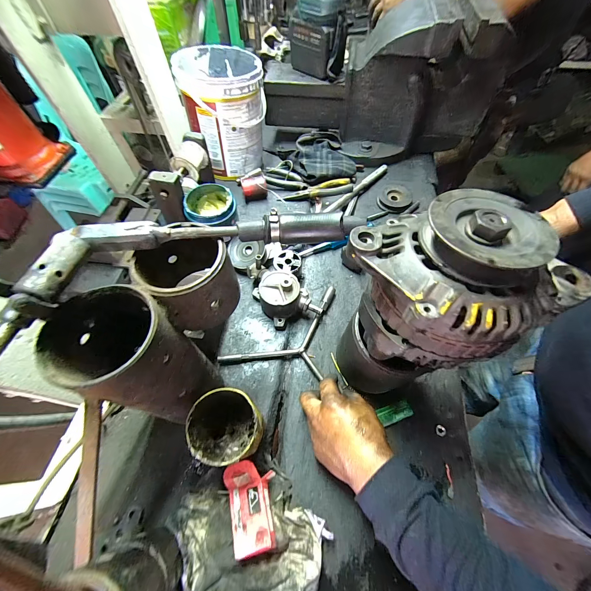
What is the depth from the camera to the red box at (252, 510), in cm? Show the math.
Edges: (245, 459), (259, 555)
True span parallel to the image plane ~ 11.5 cm
Apparent span = sqrt((259 - 245)**2 + (555 - 459)**2) = 97 px
Focal length ~ 270 px
Distance = focal length * true span / apparent span = 270 * 11.5 / 97 = 32.0 cm
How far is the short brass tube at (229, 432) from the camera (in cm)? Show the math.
Edges: (224, 386), (224, 467)
True span parallel to the image plane ~ 10.1 cm
Apparent span = 467 - 386 = 81 px
Distance = focal length * true span / apparent span = 270 * 10.1 / 81 = 33.7 cm
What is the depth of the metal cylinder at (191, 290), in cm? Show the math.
Edges: (132, 282), (238, 282)
True span parallel to the image plane ~ 11.2 cm
Apparent span = 238 - 132 = 106 px
Distance = focal length * true span / apparent span = 270 * 11.2 / 106 = 28.5 cm
